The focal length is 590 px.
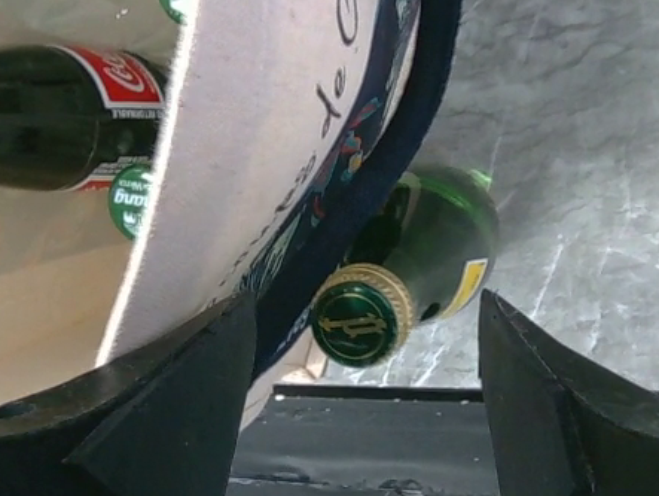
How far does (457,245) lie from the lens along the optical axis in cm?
22.0

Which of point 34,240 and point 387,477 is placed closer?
point 34,240

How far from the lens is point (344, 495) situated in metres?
0.389

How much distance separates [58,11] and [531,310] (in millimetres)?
269

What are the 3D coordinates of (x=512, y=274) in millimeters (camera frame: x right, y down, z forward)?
(105, 15, 329)

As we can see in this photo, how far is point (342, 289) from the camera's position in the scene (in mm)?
162

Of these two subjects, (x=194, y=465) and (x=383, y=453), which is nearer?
(x=194, y=465)

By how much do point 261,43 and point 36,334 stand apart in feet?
0.890

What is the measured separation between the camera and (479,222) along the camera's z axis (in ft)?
0.812

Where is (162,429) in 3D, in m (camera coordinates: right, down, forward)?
(-0.025, 0.028, 0.093)

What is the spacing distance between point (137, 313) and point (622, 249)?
0.276 m

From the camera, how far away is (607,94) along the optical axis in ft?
0.962

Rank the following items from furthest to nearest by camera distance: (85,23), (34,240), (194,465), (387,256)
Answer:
(34,240) > (85,23) > (387,256) > (194,465)

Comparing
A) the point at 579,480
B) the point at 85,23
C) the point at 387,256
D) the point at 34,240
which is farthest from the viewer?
the point at 34,240

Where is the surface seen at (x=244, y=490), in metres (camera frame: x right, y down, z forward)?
(-0.058, 0.167, 0.414)

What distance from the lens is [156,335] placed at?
0.389 feet

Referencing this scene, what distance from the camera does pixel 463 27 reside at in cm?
31.0

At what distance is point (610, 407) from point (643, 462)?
24 mm

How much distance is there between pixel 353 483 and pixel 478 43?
283 millimetres

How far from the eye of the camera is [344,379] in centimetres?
37.7

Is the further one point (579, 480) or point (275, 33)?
point (275, 33)

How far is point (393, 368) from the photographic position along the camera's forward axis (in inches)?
14.35

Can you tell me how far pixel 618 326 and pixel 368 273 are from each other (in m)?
0.214
